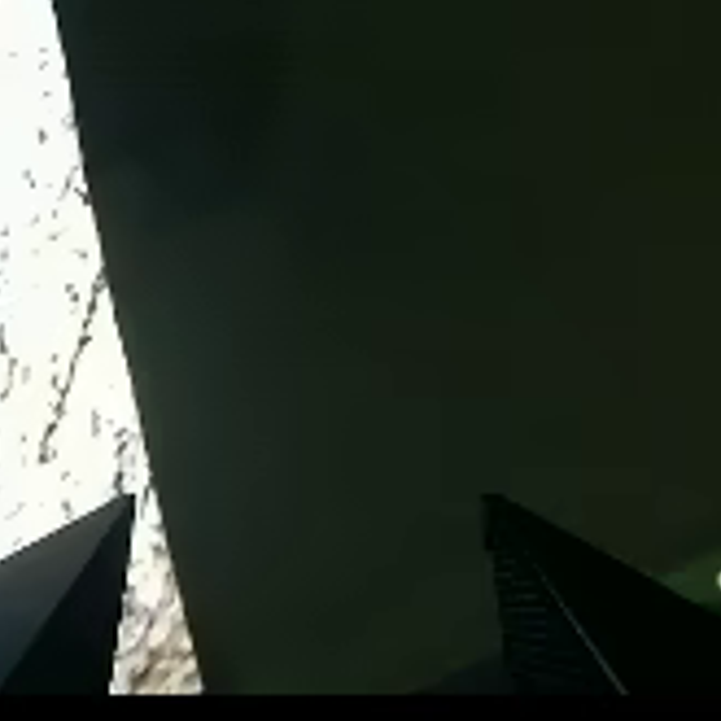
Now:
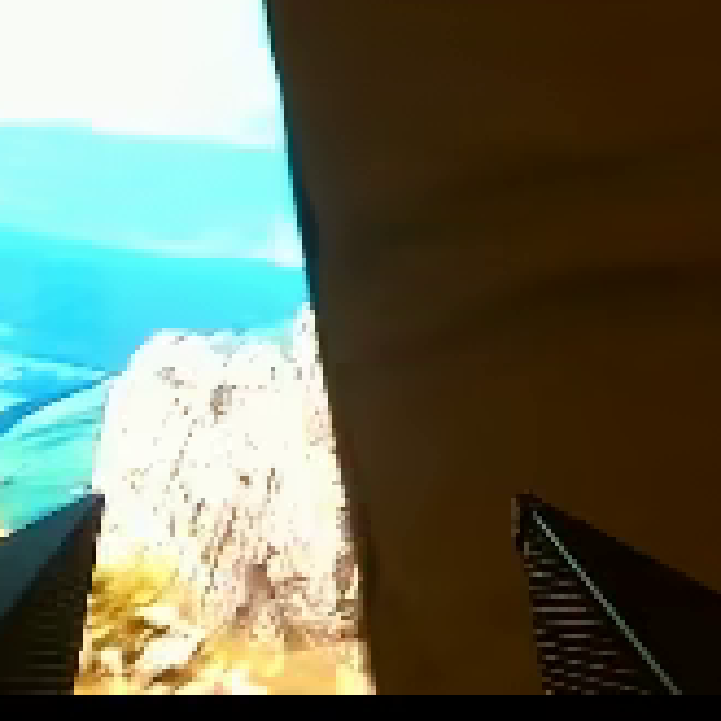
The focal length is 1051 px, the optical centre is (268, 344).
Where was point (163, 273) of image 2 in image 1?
out of view
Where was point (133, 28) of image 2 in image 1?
out of view
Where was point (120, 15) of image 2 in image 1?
out of view
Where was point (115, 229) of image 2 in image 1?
out of view
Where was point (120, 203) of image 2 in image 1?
out of view
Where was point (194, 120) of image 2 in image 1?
out of view
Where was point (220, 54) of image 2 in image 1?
out of view
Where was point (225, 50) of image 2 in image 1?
out of view
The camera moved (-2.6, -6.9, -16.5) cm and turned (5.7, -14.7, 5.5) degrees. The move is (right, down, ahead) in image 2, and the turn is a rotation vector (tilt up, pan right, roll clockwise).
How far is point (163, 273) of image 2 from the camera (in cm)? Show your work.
In image 1: out of view, so can't triangulate
Depth by eye: about 39.3 cm
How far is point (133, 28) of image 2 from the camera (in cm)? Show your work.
In image 1: out of view, so can't triangulate
Depth by eye: about 38.7 cm
